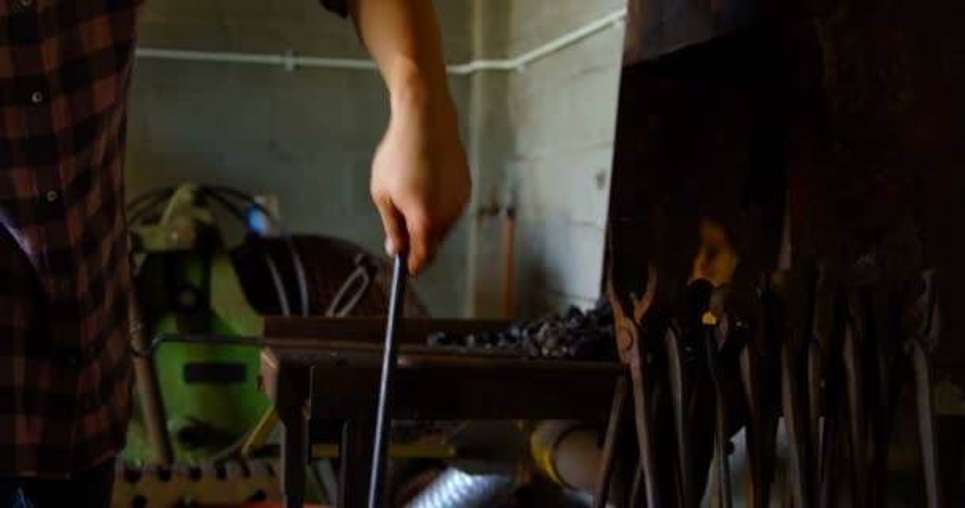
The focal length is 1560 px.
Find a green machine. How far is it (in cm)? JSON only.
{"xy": [222, 311], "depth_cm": 395.0}
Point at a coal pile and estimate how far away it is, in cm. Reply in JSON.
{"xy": [543, 337], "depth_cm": 270.1}
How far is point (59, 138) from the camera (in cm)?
201.5
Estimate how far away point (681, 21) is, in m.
2.74
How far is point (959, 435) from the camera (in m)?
2.46
